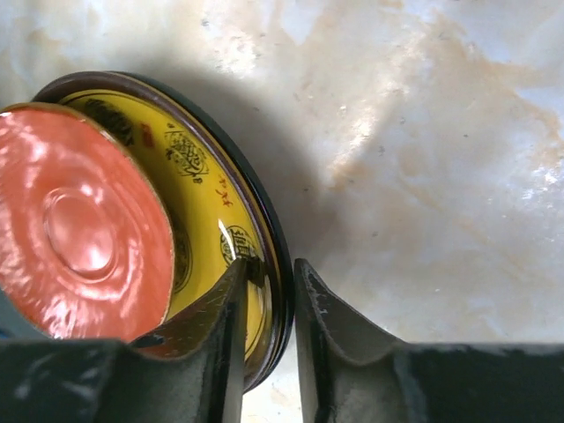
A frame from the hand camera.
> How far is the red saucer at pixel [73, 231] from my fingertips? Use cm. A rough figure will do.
9 cm
